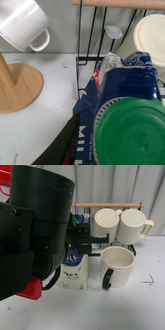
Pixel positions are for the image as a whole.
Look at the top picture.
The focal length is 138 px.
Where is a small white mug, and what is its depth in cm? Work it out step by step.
Position in the image: (16, 20)
Edge pixels: (5, 39), (38, 6)
Apparent size = sqrt((38 - 5)^2 + (39 - 6)^2) = 47 px
Physical size: about 6.4 cm
Depth = focal length * physical size / apparent size = 138 * 6.4 / 47 = 18.8 cm
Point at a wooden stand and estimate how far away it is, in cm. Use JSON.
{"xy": [8, 86], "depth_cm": 26.5}
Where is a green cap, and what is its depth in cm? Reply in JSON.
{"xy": [139, 134], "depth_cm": 5.4}
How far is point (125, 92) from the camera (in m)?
0.057
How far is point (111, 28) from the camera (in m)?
0.165
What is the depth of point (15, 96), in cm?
26.0
